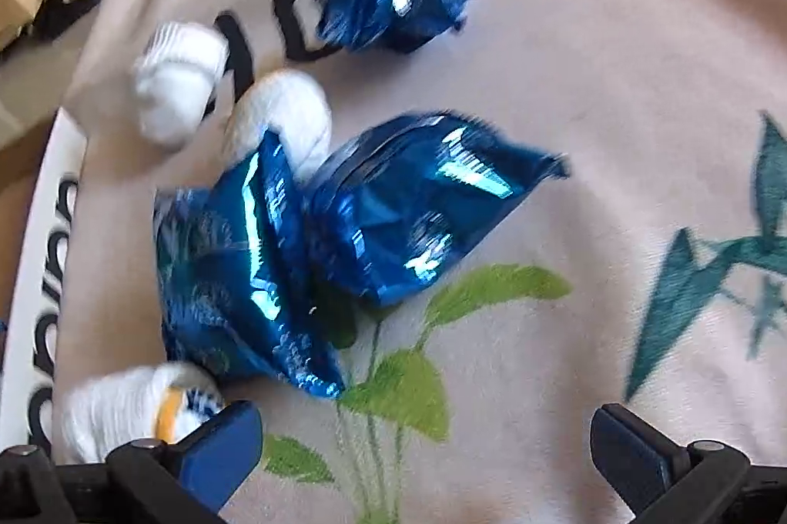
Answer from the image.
What is the distance between the camera and the cloth seen at (761, 258) in meters?
Answer: 0.184
What's the depth of the blue packet seen at (411, 192) in this frame in meters?
Answer: 0.190
Would a 0.05 metres slot accommodate the blue packet seen at (411, 192) widthwise? Answer yes or no.
Answer: no
